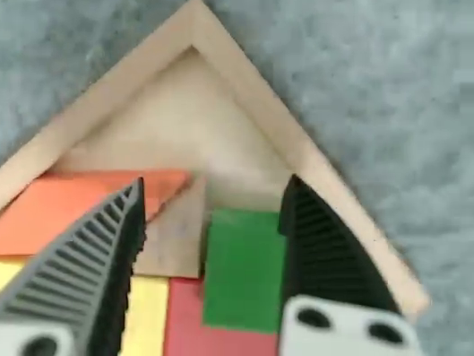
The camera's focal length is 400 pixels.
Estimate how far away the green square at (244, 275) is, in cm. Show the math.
Actual size ≈ 3.5 cm
Edge pixels: (241, 329), (248, 210)
Apparent size = sqrt((248 - 241)^2 + (329 - 210)^2) = 119 px
Depth = focal length * actual size / apparent size = 400 * 3.5 / 119 = 11.8 cm
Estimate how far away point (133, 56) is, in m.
0.120
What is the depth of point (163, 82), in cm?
12.6
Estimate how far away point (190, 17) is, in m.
0.117
